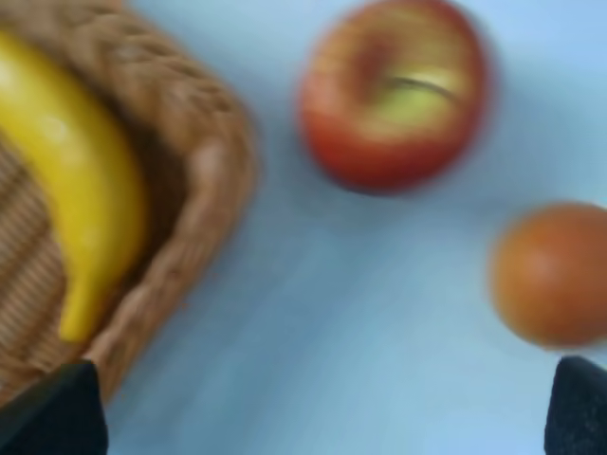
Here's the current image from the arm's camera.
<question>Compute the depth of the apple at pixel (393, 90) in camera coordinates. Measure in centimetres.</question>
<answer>21.1 centimetres</answer>
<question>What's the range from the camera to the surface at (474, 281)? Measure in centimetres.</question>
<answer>27.6 centimetres</answer>
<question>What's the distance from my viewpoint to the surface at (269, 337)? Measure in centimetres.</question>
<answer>28.6 centimetres</answer>
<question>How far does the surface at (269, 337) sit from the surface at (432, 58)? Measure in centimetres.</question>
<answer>15.3 centimetres</answer>
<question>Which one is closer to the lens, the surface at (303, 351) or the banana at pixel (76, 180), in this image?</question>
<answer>the banana at pixel (76, 180)</answer>
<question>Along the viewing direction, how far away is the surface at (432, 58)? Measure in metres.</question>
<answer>0.210 metres</answer>
